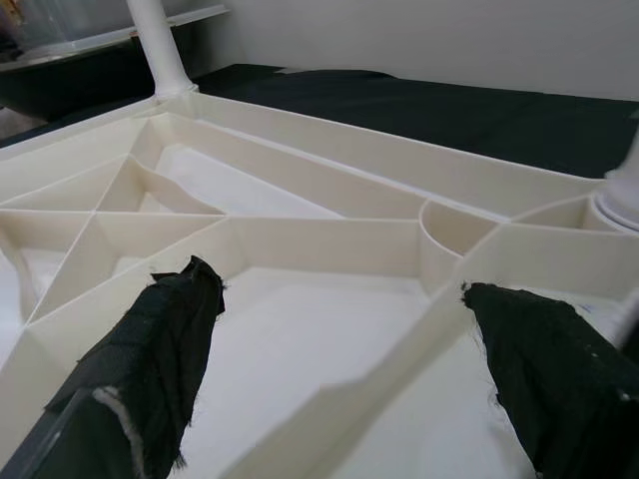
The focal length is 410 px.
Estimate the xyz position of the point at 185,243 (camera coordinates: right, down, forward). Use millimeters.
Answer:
(-71, 3, 206)

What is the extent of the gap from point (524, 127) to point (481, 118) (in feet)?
0.14

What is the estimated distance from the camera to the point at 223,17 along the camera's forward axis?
0.70m

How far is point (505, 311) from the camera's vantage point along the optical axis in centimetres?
8.6

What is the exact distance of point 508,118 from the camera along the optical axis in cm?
38.2

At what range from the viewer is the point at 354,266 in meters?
0.21

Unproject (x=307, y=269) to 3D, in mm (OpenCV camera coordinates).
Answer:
(-9, 17, 218)

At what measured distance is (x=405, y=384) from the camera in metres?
0.14

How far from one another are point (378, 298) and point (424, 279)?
0.076ft

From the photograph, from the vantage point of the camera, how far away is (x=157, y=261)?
20.0 cm

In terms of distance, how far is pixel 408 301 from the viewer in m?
0.19

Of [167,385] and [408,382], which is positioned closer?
[167,385]

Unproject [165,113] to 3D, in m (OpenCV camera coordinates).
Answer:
(-0.175, -0.138, 0.445)

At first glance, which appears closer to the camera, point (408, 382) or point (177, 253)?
point (408, 382)

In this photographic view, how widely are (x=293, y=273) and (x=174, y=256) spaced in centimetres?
6.1

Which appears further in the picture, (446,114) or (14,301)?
(446,114)

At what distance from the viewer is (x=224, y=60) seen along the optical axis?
754 millimetres

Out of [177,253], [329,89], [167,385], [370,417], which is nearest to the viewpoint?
[167,385]

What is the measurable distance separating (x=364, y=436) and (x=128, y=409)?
0.09 metres

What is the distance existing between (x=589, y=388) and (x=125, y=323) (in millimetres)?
75

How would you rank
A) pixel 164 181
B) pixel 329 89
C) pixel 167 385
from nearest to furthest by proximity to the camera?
pixel 167 385
pixel 164 181
pixel 329 89

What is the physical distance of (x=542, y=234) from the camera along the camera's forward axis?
0.17m

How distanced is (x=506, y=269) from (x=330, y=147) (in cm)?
16.7
